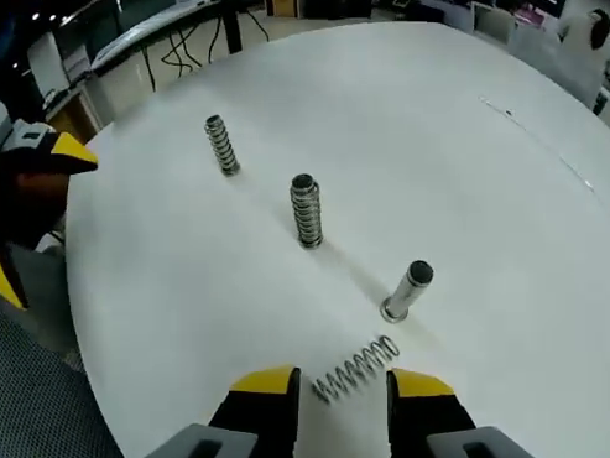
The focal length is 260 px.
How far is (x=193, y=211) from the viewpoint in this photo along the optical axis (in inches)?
8.31

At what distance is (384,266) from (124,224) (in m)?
0.241

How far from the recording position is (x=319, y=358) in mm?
137

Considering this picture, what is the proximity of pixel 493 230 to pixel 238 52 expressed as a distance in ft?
1.854

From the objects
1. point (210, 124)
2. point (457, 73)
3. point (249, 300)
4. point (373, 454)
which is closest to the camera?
point (373, 454)

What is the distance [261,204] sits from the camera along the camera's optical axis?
0.673 feet

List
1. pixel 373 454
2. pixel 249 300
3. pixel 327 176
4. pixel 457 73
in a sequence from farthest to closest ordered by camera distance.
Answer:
pixel 457 73 > pixel 327 176 > pixel 249 300 > pixel 373 454

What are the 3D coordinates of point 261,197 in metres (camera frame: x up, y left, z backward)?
(0.026, 0.035, -0.209)

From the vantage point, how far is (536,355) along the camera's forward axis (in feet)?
0.366

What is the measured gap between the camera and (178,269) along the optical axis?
18.1 cm

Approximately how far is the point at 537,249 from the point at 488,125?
184mm

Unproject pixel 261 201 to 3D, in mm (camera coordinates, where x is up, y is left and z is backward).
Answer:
(22, 35, -207)

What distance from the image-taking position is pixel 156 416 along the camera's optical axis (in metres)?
0.121

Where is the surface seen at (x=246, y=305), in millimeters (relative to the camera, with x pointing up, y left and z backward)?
(-48, 38, -160)

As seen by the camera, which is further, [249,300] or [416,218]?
[416,218]

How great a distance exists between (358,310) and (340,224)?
64 millimetres

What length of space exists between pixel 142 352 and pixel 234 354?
7.6 centimetres

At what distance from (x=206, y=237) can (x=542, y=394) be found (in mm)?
278

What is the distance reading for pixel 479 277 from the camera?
0.498 ft

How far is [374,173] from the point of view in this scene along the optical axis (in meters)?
0.213

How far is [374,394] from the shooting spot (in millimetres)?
121

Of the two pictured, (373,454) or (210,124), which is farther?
(210,124)

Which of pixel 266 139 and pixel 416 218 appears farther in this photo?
pixel 266 139
